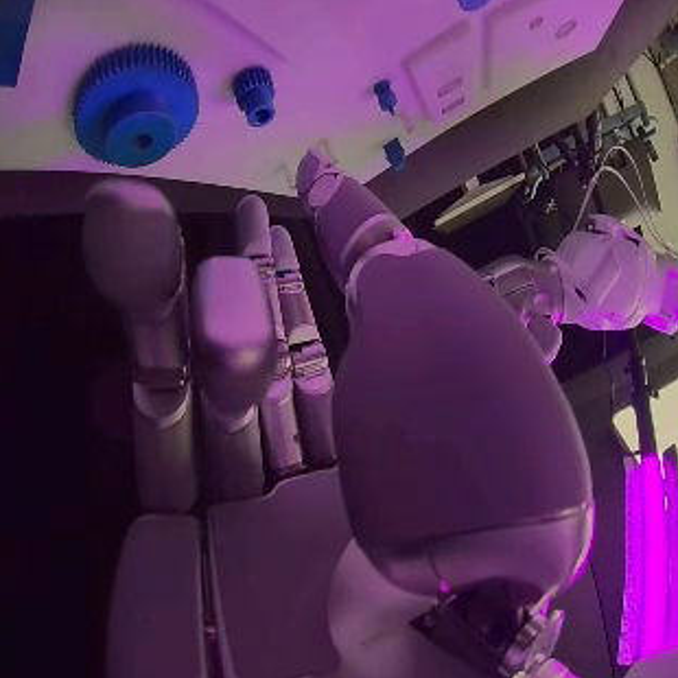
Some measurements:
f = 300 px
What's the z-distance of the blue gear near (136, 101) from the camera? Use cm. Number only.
9.4

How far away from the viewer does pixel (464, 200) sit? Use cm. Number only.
147.4

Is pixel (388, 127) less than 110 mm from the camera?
no

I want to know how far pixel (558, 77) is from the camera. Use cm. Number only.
25.0

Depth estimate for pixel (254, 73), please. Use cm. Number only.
12.9

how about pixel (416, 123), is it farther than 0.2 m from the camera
yes

